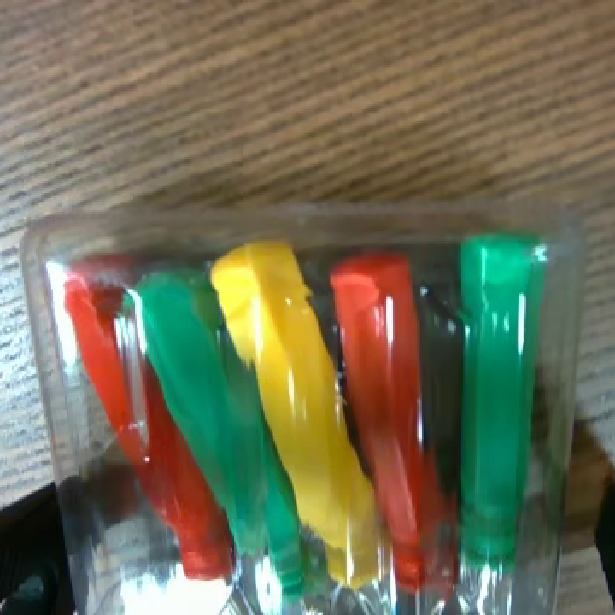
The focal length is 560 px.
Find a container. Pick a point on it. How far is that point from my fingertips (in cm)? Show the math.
Where the fingertips would meet: pixel (345, 509), depth ≈ 9.5 cm
Container: pixel (308, 356), depth ≈ 6.9 cm
Ahead = object depth - fingertip depth = 6.9 - 9.5 = -2.6 cm
Right of the fingertips ≈ -0.5 cm
Down from the fingertips ≈ -2.9 cm
Distance = √(ahead² + right² + down²) = √((-2.6)² + (-0.5)² + (-2.9)²) = 3.9 cm
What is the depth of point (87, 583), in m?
0.086
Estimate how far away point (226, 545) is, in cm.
7.6
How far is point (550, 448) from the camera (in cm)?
9.4
